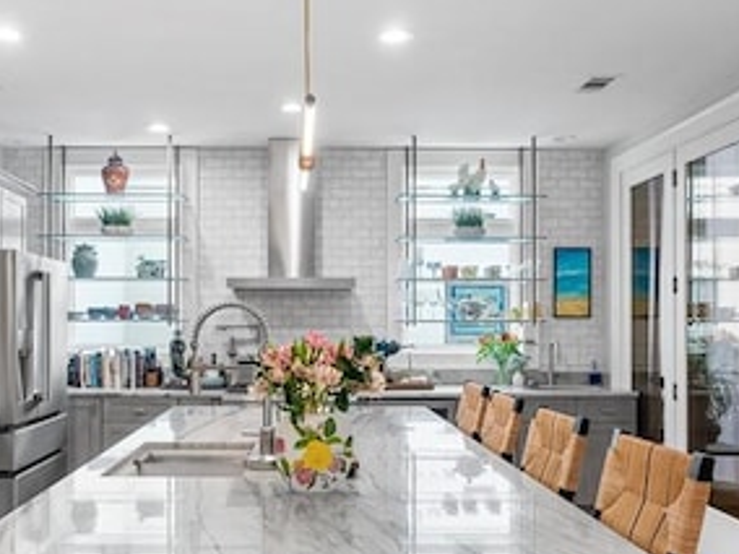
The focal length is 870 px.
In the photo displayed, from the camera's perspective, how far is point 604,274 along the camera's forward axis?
21.8ft

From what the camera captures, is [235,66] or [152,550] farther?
[235,66]

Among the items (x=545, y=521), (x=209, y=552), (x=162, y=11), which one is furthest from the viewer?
(x=162, y=11)

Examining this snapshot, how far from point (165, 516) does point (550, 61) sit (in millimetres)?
3340

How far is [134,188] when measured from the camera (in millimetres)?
6389

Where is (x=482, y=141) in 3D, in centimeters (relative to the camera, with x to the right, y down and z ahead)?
(81, -97, 641)

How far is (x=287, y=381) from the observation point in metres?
2.08

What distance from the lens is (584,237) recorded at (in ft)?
21.8

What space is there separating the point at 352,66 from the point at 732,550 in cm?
319

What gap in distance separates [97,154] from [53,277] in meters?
1.51

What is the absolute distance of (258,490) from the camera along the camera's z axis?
2.14 metres

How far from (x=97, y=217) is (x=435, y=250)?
2.54 metres

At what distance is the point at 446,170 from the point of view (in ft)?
21.8

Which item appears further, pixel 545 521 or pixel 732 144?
pixel 732 144

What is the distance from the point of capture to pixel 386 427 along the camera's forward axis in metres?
3.44

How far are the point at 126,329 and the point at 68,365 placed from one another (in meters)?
0.65

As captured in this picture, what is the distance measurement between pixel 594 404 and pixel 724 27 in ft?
9.13

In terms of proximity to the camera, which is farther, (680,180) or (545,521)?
(680,180)

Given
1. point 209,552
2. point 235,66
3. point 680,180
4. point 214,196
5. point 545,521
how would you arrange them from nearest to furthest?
point 209,552 < point 545,521 < point 235,66 < point 680,180 < point 214,196

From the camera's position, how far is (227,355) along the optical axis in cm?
627

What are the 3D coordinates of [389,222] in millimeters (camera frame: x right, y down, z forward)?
(133, -400, 6512)

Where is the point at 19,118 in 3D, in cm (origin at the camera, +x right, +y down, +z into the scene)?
(-225, -102, 548)

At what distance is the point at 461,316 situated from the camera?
258 inches
